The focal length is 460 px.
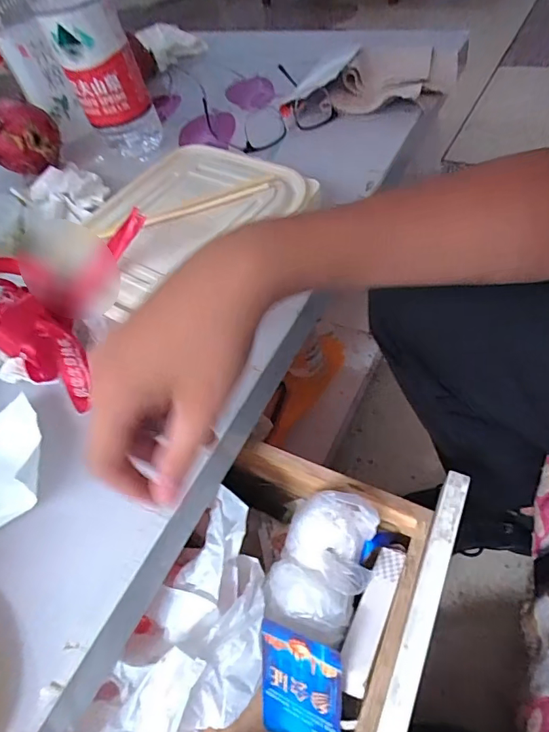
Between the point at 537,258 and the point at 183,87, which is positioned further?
the point at 183,87

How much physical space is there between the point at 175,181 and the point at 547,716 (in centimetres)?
57.9

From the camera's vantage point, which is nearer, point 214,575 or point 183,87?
point 214,575

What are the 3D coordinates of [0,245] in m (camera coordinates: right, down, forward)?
(-0.282, -0.125, 0.491)

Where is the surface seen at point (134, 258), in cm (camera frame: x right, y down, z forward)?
(-12.1, -9.4, 40.7)

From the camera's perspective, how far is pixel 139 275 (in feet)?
1.302

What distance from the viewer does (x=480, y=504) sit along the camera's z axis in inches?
21.07

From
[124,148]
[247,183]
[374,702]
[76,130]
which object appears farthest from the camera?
[76,130]

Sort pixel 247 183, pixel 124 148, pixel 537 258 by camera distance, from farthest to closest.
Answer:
1. pixel 124 148
2. pixel 247 183
3. pixel 537 258

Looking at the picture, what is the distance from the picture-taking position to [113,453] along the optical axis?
23.4 centimetres

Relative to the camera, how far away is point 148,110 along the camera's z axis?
1.875 ft

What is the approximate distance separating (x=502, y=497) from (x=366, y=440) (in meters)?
0.263

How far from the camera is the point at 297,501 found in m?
0.464

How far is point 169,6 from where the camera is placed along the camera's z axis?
224.5 centimetres

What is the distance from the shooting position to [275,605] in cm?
36.3

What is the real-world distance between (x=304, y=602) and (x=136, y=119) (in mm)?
572

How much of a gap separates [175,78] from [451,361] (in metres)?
0.663

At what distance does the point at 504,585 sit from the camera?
0.602 meters

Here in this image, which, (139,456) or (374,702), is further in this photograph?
(374,702)

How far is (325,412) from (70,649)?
532mm

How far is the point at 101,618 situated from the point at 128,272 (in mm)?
260

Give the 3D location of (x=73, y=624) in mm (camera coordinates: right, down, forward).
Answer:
(-119, 155, 286)

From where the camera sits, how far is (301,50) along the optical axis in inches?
29.71
